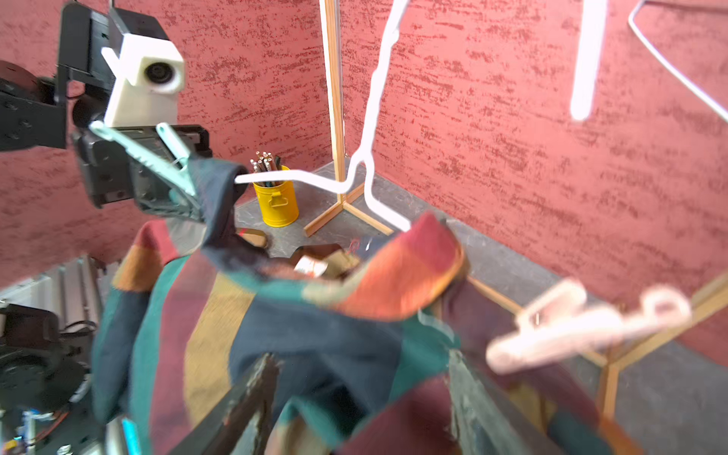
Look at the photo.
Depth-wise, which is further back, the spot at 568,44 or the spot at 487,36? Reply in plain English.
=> The spot at 487,36 is further.
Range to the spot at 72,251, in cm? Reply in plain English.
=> Its depth is about 56.3 cm.
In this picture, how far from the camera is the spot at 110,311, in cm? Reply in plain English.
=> Somewhere near 20.7 cm.
